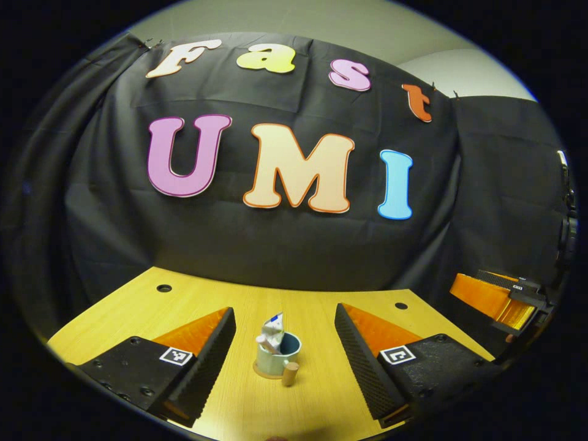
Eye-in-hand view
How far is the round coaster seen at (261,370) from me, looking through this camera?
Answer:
I'd estimate 27.4 cm.
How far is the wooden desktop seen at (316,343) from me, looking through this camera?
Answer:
I'd estimate 40.9 cm.
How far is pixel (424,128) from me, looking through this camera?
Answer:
I'd estimate 63.9 cm.
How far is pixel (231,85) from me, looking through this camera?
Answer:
I'd estimate 49.8 cm.
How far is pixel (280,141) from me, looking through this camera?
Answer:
I'd estimate 57.4 cm.
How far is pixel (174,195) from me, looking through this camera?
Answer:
I'd estimate 55.6 cm.
